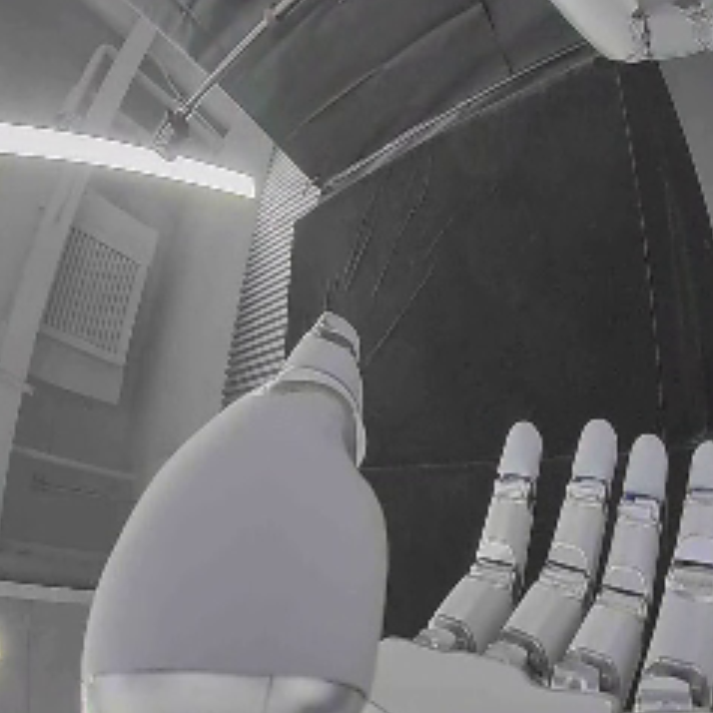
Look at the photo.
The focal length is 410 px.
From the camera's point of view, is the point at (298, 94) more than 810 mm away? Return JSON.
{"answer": true}

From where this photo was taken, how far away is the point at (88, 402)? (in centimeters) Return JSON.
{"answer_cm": 216.5}

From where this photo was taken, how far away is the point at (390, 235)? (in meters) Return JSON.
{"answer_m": 1.261}

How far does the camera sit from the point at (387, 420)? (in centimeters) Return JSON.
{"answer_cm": 109.0}

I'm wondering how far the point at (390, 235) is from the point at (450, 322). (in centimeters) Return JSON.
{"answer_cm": 36.4}

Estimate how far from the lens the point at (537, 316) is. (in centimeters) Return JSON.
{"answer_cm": 83.8}

